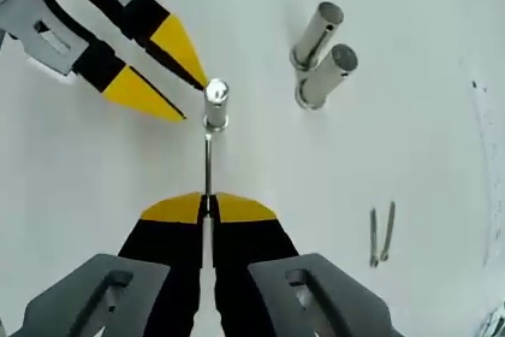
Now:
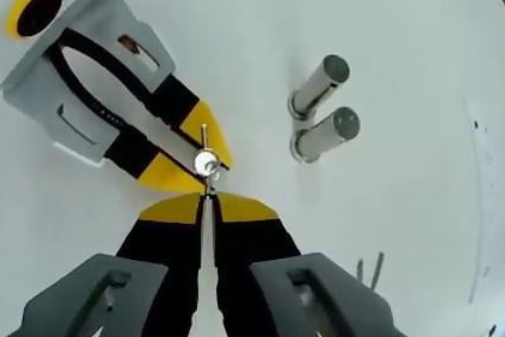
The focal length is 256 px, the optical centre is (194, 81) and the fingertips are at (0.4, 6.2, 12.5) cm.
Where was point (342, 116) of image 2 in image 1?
[340, 52]
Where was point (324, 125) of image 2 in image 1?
[324, 63]
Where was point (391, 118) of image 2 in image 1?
[389, 70]
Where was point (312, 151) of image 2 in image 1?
[316, 94]
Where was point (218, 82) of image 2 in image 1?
[220, 34]
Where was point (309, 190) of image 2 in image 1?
[315, 135]
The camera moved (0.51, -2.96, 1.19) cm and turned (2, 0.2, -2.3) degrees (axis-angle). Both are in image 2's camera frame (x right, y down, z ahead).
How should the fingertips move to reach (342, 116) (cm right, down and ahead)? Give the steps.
Match in image 1: (340, 52)
Lens distortion: too large to triangulate
Depth by eye: about 12.5 cm
Right of the camera: about 8.3 cm
Down from the camera: about 2.0 cm
From the fingertips = (right, down, depth) - fingertips = (8.3, 2.0, 12.5) - (0.4, 6.2, 12.5) = (7.9, -4.2, 0.0) cm
Between the fingers? no
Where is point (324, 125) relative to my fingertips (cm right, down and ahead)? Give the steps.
Match in image 1: (324, 63)
Lens distortion: too large to triangulate
Depth by eye: about 13.7 cm
Right of the camera: about 7.7 cm
Down from the camera: about 2.6 cm
From the fingertips = (right, down, depth) - fingertips = (7.7, 2.6, 13.7) - (0.4, 6.2, 12.5) = (7.3, -3.6, 1.2) cm
Between the fingers? no
